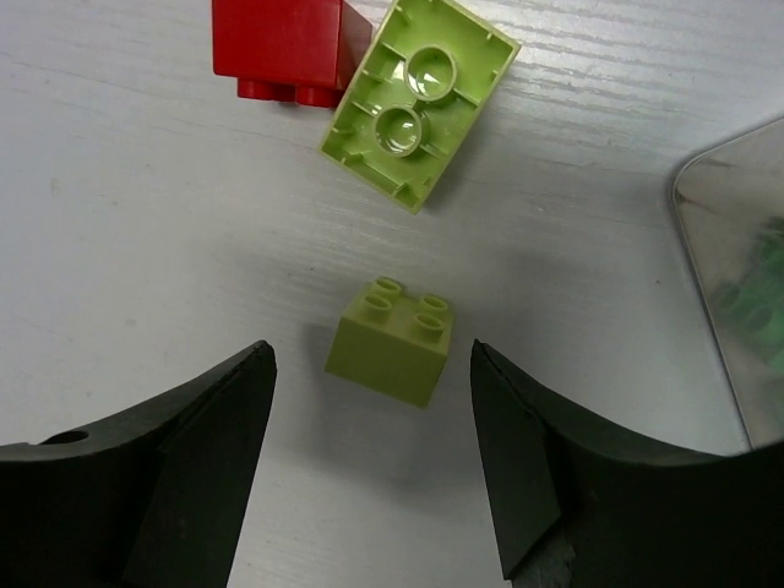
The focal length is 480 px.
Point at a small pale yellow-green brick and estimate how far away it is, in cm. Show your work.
Position in the image: (390, 344)
Edges: (341, 318), (446, 359)
Size in pixels = sqrt((446 - 341)^2 + (359 - 318)^2) = 113 px
True size: about 3.1 cm
Depth = focal length * true size / size in pixels = 480 * 3.1 / 113 = 13.2 cm
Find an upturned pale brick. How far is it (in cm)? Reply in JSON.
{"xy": [419, 98], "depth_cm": 11.7}
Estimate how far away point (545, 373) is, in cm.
16.0
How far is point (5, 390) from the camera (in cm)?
20.6
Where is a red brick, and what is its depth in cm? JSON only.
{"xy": [288, 50], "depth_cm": 11.1}
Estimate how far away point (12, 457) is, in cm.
5.8
